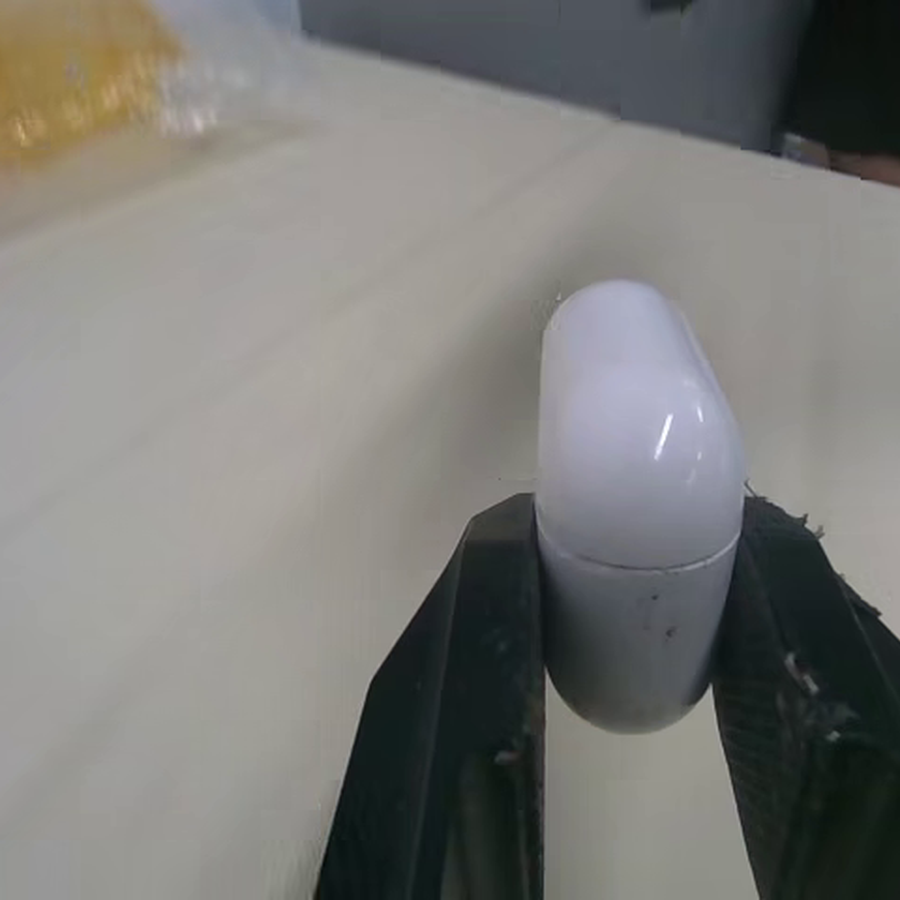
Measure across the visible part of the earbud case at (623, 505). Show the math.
Real size ≈ 2.0 cm
Endpoints: (534, 502), (742, 511)
Size in the image = √((742 - 534)² + (511 - 502)²) = 208 px
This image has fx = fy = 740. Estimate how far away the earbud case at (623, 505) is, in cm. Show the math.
Distance from the camera = focal length · real size / size in the image = 740 · 2.0 / 208 = 7.1 cm
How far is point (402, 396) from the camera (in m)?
0.293
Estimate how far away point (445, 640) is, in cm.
6.4
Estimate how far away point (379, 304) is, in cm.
34.5
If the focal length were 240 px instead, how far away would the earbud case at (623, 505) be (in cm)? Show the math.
Distance from the camera = focal length · real size / size in the image = 240 · 2.0 / 208 = 2.3 cm
